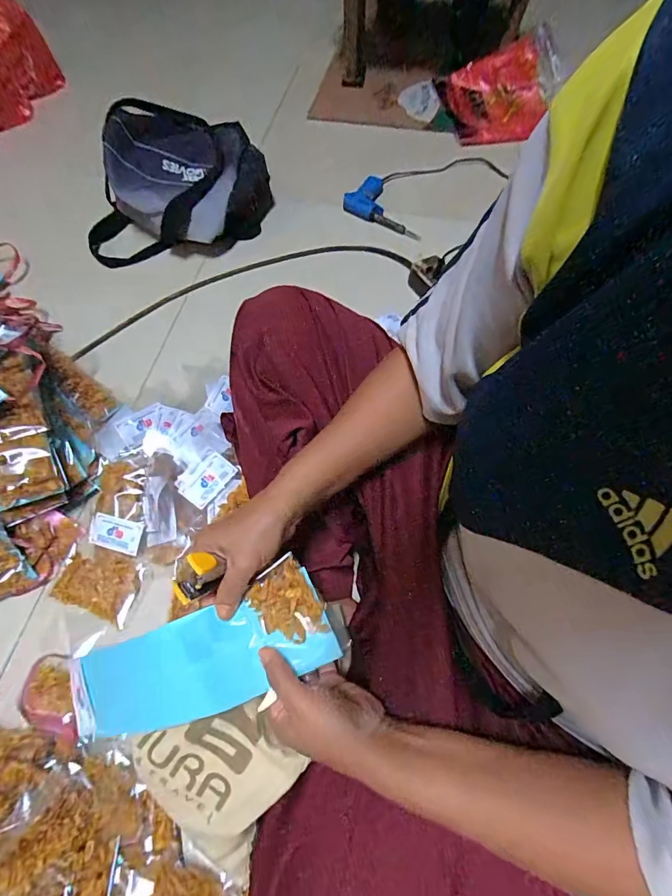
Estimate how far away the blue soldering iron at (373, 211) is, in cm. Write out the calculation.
Edges: (342, 207), (417, 235)
Real span parallel to the image plane ≈ 16.0 cm
Apparent span = sqrt((417 - 342)^2 + (235 - 207)^2) = 80 px
Focal length ≈ 420 px
Distance = focal length * real span / apparent span = 420 * 16.0 / 80 = 84.0 cm
